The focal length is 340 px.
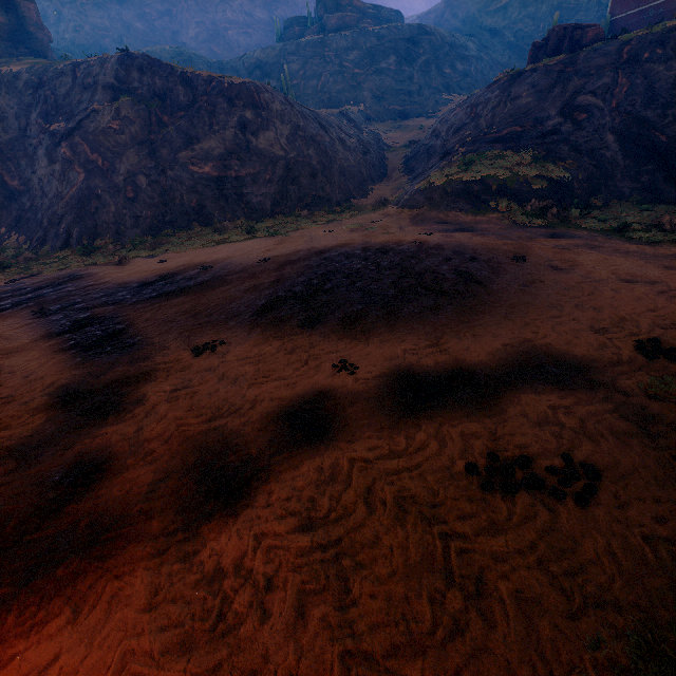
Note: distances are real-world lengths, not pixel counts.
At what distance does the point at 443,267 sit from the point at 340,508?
374 inches

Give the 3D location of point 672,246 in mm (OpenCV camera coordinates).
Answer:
(10710, -2927, 10828)

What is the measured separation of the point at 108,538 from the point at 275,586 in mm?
2277

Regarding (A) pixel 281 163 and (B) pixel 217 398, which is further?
(A) pixel 281 163

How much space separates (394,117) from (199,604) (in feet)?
182

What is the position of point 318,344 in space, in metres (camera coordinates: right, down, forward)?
(-0.44, 0.16, 7.63)

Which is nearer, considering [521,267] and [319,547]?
[319,547]

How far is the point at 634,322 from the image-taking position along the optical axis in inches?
279

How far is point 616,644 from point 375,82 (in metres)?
60.3

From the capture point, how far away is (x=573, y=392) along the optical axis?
5352mm

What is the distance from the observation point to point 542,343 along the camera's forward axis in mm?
6711

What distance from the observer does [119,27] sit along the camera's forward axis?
65.2 metres

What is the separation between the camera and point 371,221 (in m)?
20.3

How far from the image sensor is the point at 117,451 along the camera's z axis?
5336mm

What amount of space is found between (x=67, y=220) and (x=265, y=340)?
23.1 meters

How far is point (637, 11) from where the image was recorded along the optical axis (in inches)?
1198

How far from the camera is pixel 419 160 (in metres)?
30.3

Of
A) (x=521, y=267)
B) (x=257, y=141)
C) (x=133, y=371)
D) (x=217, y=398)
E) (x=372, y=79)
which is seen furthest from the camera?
(x=372, y=79)

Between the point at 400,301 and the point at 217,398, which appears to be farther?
the point at 400,301

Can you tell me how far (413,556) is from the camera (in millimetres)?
3395

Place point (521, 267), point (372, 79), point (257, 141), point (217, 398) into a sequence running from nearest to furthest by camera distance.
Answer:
1. point (217, 398)
2. point (521, 267)
3. point (257, 141)
4. point (372, 79)

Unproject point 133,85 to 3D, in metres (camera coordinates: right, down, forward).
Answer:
(-16.49, -20.41, 27.27)

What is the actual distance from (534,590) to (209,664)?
2954mm
